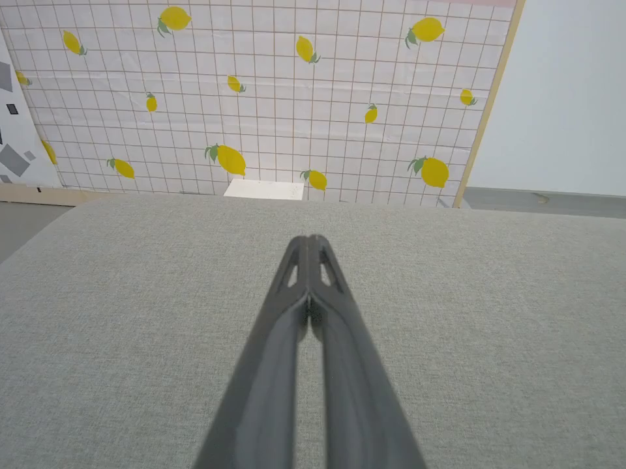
**Question:** How far does the camera sit from the spot at (x=255, y=103)?
**Answer:** 83.8 centimetres

**Question:** Which sits in front relative to the camera, the spot at (x=525, y=136) or the spot at (x=72, y=128)?
**Answer:** the spot at (x=72, y=128)

**Question:** What is the true 3D distance from the spot at (x=255, y=103) to the spot at (x=525, y=136)?
**Answer:** 88.6 centimetres

**Question:** Which one's further back, the spot at (x=114, y=188) or the spot at (x=544, y=337)?
**Answer:** the spot at (x=114, y=188)

**Question:** hey which is further back, the spot at (x=246, y=276) or the spot at (x=561, y=188)
**Answer:** the spot at (x=561, y=188)

**Question:** What's the spatial distance between the spot at (x=544, y=337) and the spot at (x=246, y=276)?
**Answer:** 25.5 centimetres

